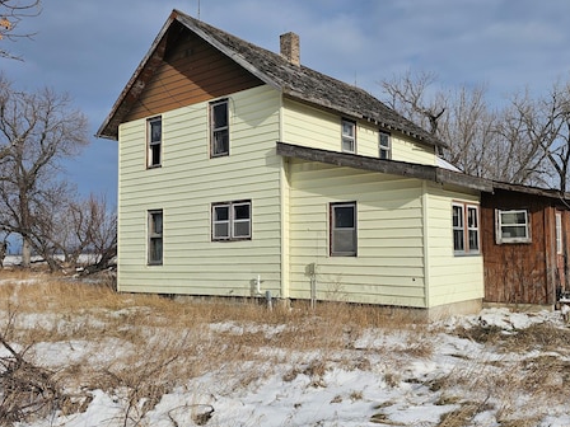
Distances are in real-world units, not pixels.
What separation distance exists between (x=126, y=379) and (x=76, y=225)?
27.4 meters

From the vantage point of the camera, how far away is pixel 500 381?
6.64 meters

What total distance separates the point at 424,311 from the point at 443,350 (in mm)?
2734

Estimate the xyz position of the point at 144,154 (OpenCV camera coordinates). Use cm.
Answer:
(-470, -198, 1830)

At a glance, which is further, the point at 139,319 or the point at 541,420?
the point at 139,319

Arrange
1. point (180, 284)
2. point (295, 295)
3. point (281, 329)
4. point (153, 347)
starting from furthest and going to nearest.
1. point (180, 284)
2. point (295, 295)
3. point (281, 329)
4. point (153, 347)

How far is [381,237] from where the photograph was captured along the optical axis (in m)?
12.8

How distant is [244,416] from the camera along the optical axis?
5883 millimetres

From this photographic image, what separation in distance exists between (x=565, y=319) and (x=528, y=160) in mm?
28294

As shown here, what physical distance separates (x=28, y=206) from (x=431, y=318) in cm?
3298

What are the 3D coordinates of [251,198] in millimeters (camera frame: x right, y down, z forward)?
(-929, -409, 15041)

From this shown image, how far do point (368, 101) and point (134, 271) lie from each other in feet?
33.8

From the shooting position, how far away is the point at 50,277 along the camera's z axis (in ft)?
86.0

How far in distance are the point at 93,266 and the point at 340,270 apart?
58.6 ft

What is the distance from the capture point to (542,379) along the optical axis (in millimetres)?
6627

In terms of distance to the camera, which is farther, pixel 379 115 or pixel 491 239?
pixel 379 115

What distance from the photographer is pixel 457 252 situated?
13426 mm

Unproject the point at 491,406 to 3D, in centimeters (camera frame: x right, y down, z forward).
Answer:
(231, 215, 577)

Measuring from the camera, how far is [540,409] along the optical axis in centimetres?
556

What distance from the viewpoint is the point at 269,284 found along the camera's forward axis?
14449 mm

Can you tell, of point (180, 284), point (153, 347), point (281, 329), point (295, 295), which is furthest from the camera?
point (180, 284)

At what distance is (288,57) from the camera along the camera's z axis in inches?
741

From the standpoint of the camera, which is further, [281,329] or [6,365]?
[281,329]
